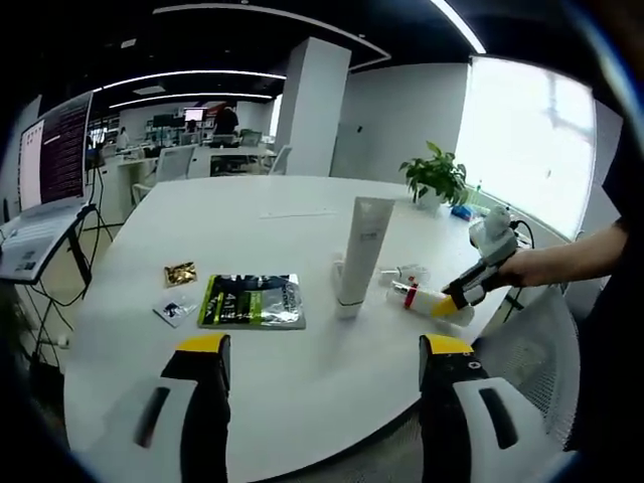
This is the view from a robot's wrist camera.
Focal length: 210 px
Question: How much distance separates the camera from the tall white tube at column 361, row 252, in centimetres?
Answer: roughly 26.2 cm

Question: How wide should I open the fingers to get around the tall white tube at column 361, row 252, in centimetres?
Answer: roughly 4.4 cm

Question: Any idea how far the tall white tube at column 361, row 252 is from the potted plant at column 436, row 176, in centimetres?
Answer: roughly 89.2 cm

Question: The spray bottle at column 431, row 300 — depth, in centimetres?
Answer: roughly 32.1 cm

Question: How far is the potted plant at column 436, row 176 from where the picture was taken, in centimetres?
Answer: roughly 92.0 cm

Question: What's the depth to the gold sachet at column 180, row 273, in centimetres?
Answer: roughly 32.8 cm

